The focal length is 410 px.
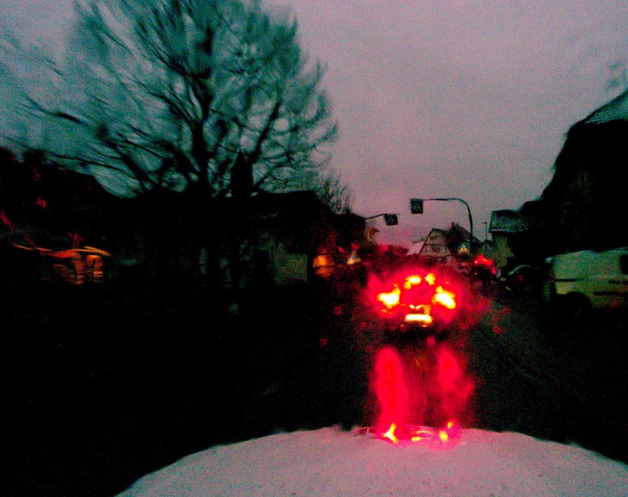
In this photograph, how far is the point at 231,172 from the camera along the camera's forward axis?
470 inches

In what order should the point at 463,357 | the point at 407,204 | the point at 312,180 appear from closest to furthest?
the point at 463,357
the point at 312,180
the point at 407,204

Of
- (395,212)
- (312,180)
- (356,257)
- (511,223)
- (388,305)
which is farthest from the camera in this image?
(511,223)

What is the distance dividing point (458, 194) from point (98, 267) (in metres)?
20.7

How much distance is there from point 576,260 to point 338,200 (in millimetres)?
18264

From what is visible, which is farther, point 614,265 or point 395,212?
point 395,212

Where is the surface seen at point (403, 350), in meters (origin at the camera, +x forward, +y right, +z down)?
(8.93, 2.05, 2.24)

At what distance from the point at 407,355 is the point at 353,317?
90.9ft

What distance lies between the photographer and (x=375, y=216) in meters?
35.4

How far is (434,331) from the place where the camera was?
29.5ft

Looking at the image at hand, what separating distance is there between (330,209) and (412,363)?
20.3 metres

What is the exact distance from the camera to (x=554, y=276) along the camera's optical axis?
9.98 meters

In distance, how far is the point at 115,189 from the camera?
39.7 feet

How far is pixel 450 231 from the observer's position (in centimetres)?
2623

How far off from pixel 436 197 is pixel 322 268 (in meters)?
19.1

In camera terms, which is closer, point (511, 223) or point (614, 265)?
point (614, 265)

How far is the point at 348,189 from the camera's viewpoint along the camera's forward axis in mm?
29508

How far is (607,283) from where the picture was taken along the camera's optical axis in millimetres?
9730

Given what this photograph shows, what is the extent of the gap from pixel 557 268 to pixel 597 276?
102cm

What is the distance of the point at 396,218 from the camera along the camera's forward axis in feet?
112

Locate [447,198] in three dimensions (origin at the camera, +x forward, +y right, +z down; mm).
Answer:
(26235, 8902, -3248)

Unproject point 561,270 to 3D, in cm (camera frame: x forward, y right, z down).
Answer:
(993, 654, 54)
